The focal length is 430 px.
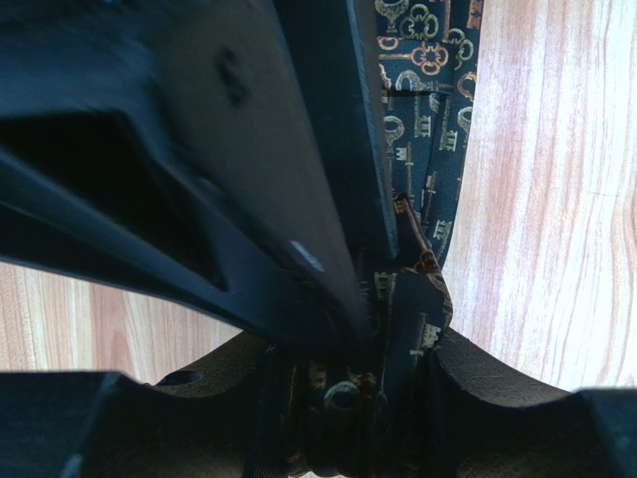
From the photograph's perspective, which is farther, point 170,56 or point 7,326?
point 7,326

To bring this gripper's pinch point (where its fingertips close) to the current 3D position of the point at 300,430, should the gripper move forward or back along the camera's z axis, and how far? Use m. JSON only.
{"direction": "back", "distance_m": 0.043}

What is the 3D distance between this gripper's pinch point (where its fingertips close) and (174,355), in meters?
0.074

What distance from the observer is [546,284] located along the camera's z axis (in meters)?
0.144

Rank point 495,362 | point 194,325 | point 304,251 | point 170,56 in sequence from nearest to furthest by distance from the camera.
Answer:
point 170,56 < point 304,251 < point 495,362 < point 194,325

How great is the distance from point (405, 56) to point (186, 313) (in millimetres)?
118

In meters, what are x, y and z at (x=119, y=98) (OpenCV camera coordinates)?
(-0.016, -0.012, 0.037)

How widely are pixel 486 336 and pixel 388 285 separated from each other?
0.213 feet

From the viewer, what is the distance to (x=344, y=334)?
0.086 m

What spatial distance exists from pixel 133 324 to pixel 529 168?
6.08 inches

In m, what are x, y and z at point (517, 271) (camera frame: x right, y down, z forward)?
(0.070, 0.011, 0.145)

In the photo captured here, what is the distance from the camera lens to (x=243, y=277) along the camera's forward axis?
0.072 m

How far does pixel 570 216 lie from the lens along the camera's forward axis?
0.139 metres

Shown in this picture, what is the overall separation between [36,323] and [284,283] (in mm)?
147

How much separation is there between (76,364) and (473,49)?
184 millimetres

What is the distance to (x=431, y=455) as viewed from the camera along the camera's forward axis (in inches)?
3.25

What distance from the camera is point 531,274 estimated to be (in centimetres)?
14.4

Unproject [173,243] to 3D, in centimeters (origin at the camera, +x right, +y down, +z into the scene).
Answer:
(-2.1, 0.1, 6.5)

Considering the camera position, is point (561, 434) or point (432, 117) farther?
point (432, 117)

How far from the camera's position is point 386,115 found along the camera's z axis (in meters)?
0.134

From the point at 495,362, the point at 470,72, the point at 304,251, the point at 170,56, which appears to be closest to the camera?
the point at 170,56

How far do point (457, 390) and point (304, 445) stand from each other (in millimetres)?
55

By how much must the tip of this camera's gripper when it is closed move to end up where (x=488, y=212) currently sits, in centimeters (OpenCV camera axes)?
(4.6, -3.0, -0.6)

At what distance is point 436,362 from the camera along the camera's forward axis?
0.272ft

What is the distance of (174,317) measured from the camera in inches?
6.53

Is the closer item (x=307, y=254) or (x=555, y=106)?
(x=307, y=254)

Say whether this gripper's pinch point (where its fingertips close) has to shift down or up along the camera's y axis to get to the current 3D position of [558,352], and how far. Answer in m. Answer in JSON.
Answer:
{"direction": "down", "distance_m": 0.021}
